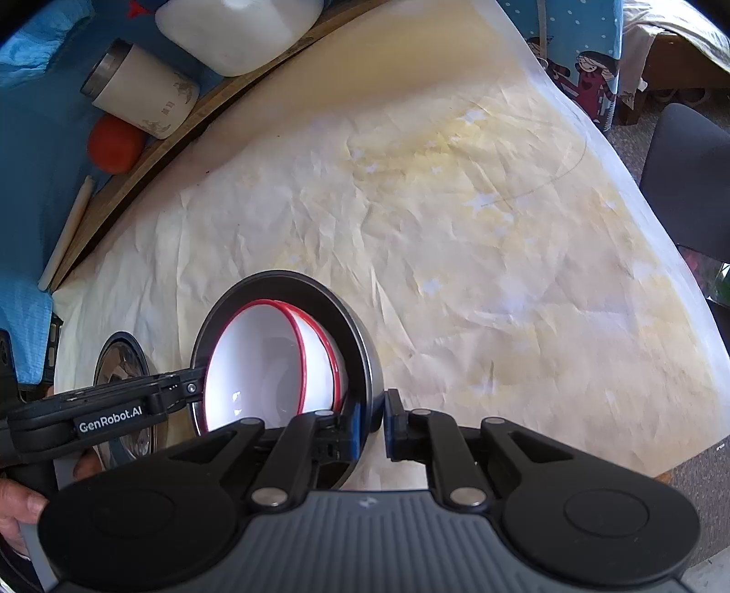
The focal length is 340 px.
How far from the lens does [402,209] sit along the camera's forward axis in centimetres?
20.1

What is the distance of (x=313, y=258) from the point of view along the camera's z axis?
8.78 inches

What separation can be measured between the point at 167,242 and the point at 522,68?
1.207ft

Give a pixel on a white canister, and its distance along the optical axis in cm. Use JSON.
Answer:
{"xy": [141, 93], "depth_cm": 18.9}

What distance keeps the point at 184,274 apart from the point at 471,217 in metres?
0.259

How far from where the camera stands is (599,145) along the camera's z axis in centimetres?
15.1

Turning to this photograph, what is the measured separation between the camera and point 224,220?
27.6 cm

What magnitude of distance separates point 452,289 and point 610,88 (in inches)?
16.64

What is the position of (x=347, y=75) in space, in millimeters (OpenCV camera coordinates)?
(-17, -189, 216)

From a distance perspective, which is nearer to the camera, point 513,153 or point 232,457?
point 232,457

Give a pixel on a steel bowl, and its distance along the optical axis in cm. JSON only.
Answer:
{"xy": [360, 332], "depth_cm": 13.4}

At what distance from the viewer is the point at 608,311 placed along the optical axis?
0.137 metres

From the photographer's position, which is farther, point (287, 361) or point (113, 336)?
point (113, 336)

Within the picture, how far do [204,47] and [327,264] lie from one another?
197 mm

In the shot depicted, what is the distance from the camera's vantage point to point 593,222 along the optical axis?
0.150 metres

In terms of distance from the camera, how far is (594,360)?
13.4 cm

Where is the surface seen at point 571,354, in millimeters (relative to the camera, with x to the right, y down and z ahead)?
(97, 18, 141)

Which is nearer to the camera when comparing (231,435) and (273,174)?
(231,435)

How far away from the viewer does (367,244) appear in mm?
207

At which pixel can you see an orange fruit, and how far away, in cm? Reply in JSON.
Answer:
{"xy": [114, 143], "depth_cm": 23.4}
